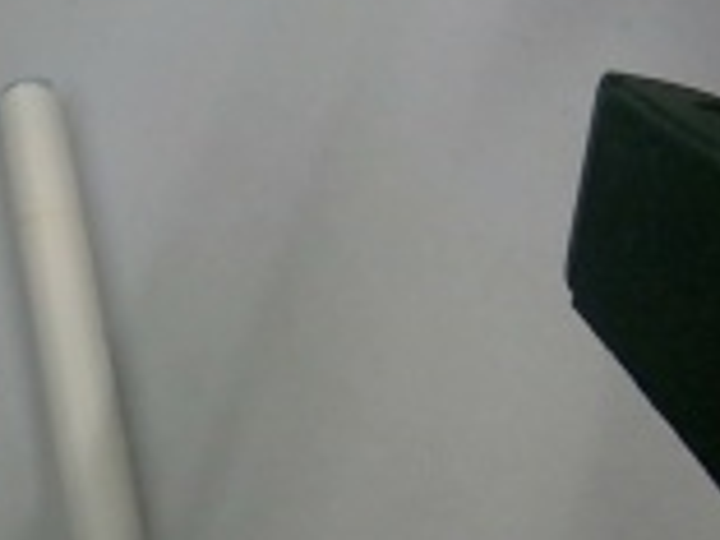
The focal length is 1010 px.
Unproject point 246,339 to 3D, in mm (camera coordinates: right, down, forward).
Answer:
(-23, 13, 197)

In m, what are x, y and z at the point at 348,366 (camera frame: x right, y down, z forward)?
(-0.003, 0.019, 0.200)

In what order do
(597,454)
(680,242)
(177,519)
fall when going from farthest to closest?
(597,454) → (177,519) → (680,242)

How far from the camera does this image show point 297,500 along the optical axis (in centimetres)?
19.2

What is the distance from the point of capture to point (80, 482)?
0.173 metres

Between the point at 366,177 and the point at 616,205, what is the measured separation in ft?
0.347

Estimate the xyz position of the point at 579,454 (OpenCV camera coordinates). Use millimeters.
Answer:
(40, 35, 206)

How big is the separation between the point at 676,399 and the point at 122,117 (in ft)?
0.439

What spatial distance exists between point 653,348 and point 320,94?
122 mm

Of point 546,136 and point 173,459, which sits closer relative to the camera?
point 173,459

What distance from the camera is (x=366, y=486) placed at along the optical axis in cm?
19.5

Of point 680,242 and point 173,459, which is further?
point 173,459

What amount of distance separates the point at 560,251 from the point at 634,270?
0.110 m

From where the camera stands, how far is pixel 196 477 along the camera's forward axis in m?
0.189

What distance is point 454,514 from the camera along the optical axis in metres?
0.198

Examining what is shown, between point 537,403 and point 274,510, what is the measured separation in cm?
5.5

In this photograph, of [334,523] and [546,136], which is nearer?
[334,523]

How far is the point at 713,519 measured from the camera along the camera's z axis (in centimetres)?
20.8

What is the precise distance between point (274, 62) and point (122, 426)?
3.26 inches

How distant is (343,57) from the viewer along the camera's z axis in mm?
215

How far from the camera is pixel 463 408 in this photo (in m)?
0.203

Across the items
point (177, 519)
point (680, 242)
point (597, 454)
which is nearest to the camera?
point (680, 242)

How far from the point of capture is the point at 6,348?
0.186 meters
